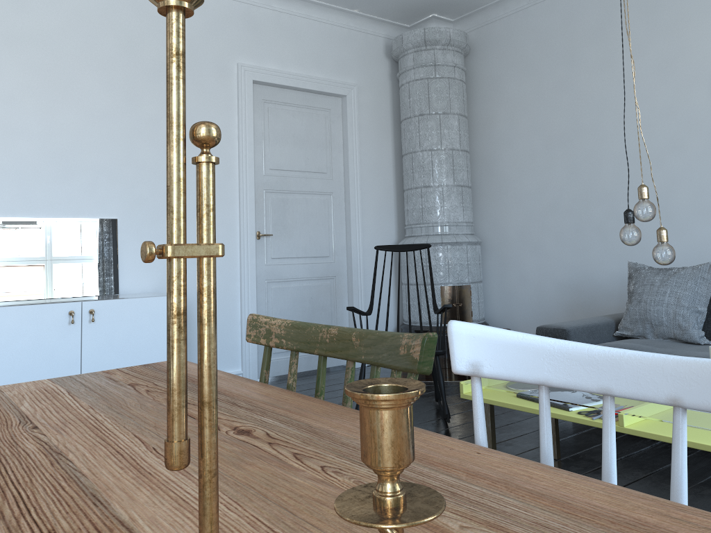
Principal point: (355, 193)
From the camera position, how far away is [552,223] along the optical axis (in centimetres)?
492

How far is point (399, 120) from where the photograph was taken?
578cm

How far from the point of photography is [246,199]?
470 cm

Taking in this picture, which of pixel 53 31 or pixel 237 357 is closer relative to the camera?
pixel 53 31

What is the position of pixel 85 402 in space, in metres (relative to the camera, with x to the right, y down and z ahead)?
(-0.42, 0.32, 0.95)

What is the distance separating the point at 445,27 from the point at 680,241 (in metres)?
2.56

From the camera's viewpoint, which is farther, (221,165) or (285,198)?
(285,198)

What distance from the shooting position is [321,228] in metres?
5.18

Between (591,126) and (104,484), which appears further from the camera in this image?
(591,126)

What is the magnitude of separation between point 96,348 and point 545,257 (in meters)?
3.38

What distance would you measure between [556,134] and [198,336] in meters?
4.90

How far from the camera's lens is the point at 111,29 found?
167 inches

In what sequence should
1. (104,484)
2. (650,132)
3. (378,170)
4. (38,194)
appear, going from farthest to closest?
(378,170), (650,132), (38,194), (104,484)

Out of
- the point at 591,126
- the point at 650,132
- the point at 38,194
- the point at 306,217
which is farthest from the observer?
the point at 306,217

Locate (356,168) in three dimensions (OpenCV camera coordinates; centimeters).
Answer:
(1, -22, 537)

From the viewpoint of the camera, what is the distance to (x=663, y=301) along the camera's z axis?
351 centimetres

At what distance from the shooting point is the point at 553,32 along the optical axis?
497cm

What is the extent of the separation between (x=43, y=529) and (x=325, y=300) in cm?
468

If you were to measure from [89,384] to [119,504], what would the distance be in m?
0.61

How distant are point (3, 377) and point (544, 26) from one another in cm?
452

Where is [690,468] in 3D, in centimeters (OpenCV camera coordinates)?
(140, 115, 255)

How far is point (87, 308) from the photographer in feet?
11.3

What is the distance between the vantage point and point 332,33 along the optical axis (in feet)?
17.7
